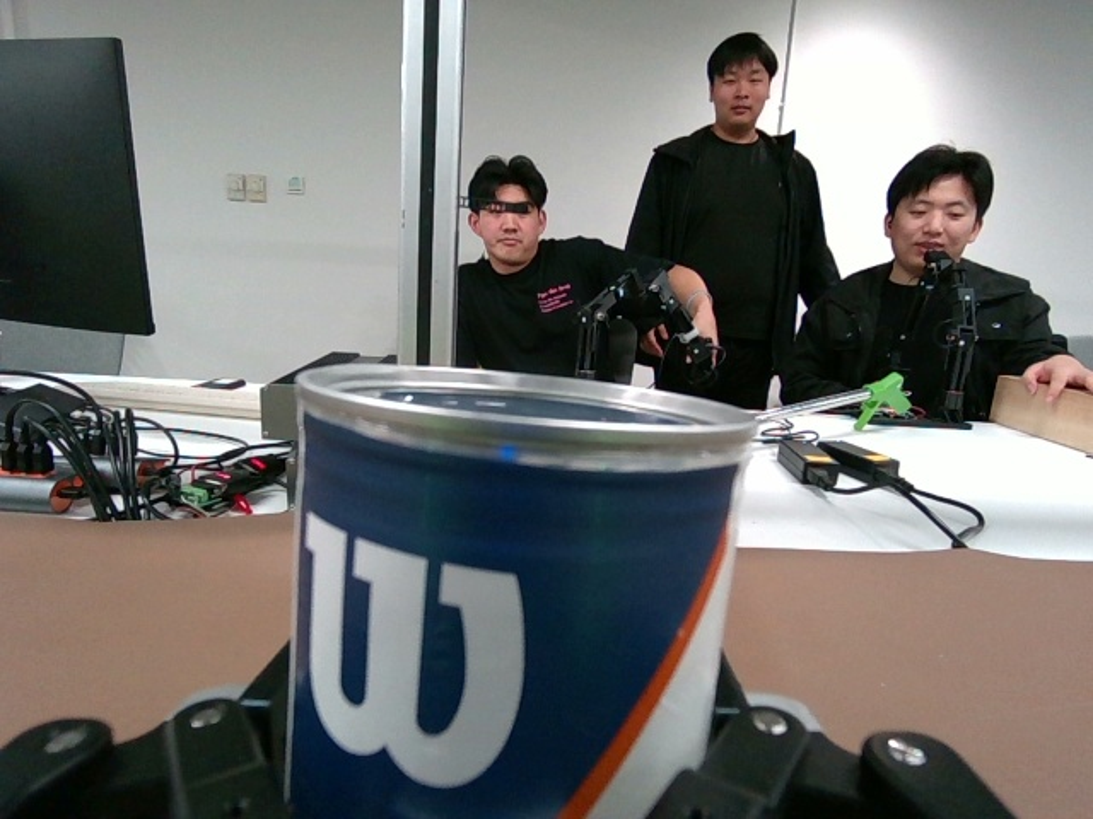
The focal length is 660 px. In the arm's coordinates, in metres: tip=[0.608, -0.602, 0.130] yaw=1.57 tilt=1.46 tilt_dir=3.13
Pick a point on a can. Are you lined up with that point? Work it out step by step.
Can: pixel (514, 538)
Where the gripper would land if it went straight down: (510, 666)
Offset right in the picture ≈ 0.002 m
Offset up in the picture ≈ -0.073 m, after correcting for the viewing angle (in raw pixels, the point is above the landing spot)
Picture right, in the arm's axes = (cos(yaw), sin(yaw)) = (cos(1.57), sin(1.57)) = (0.001, 1.000)
Picture up, in the arm's axes = (-sin(yaw), cos(yaw)) = (-1.000, 0.001)
Move = offset right × picture right + offset up × picture up = 0.002 × (0.001, 1.000) + (-0.073) × (-1.000, 0.001) = (0.073, 0.002) m
Target = tip + move = (0.608, -0.602) + (0.073, 0.002) = (0.681, -0.600) m
Distance to move = √(0.073² + 0.002²) = 0.073 m
Lined up (within 0.02 m)? 0.073 ≥ 0.02, so no
